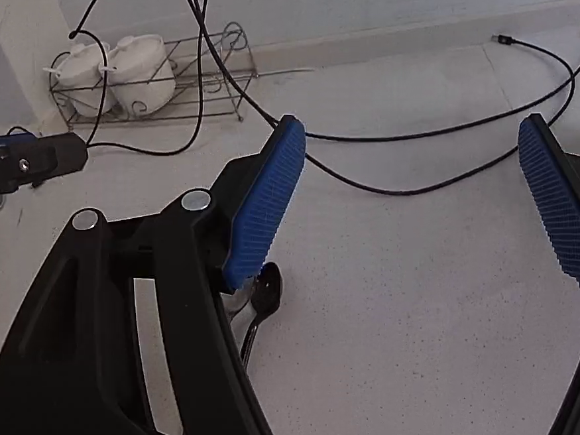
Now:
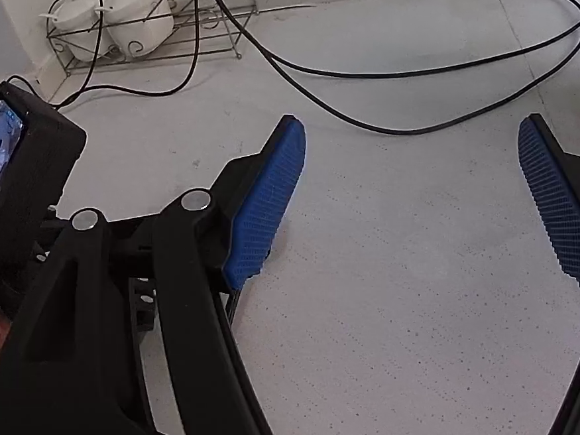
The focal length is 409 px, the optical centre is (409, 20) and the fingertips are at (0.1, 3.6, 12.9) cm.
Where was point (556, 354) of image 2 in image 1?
[553, 388]
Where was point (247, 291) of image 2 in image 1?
[259, 338]
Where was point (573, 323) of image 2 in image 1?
[567, 357]
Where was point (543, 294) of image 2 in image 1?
[538, 335]
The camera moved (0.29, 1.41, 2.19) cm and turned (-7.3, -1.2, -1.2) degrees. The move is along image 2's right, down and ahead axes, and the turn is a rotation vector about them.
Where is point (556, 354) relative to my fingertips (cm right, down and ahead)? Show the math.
In image 1: (553, 388)
Lens distortion: too large to triangulate
Depth ≈ 15.0 cm
Right of the camera ≈ 7.7 cm
Down from the camera ≈ 17.6 cm
Offset = (right, down, depth) − fingertips = (7.7, 17.6, 15.0) − (0.1, 3.6, 12.9) = (7.6, 14.0, 2.1) cm
Is that point where the fingertips would close? no
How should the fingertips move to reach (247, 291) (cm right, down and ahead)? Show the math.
In image 1: (259, 338)
Lens distortion: too large to triangulate
Depth ≈ 20.0 cm
Right of the camera ≈ -10.2 cm
Down from the camera ≈ 17.1 cm
Offset = (right, down, depth) − fingertips = (-10.2, 17.1, 20.0) − (0.1, 3.6, 12.9) = (-10.3, 13.5, 7.1) cm
Is that point where the fingertips would close? no
